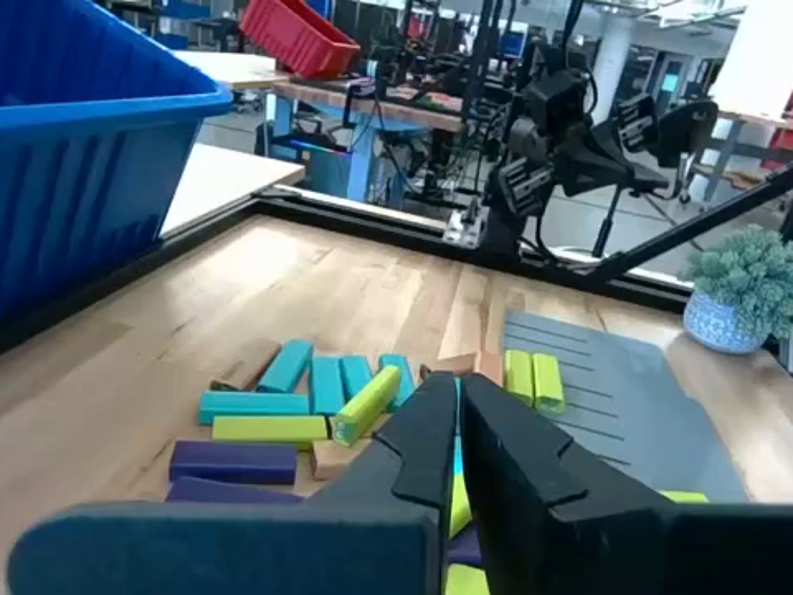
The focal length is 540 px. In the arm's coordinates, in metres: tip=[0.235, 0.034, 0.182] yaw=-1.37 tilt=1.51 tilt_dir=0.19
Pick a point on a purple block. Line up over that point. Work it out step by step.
Purple block: at (222, 461)
Going straight down, the gripper lands: below the picture
Offset right in the picture ~ -0.092 m
Offset up in the picture ~ 0.163 m
Picture right, in the arm's axes = (cos(yaw), sin(yaw)) = (cos(-1.37), sin(-1.37)) = (0.199, -0.980)
Picture up, in the arm's axes = (-sin(yaw), cos(yaw)) = (0.980, 0.199)
Move = offset right * picture right + offset up * picture up = -0.092 * (0.199, -0.980) + 0.163 * (0.980, 0.199) = (0.141, 0.123) m
Target = tip + move = (0.235, 0.034) + (0.141, 0.123) = (0.376, 0.157) m
Distance to move = sqrt(0.141**2 + 0.123**2) = 0.187 m
Lined up before the move (within 0.02 m)? 0.187 >= 0.02, so no
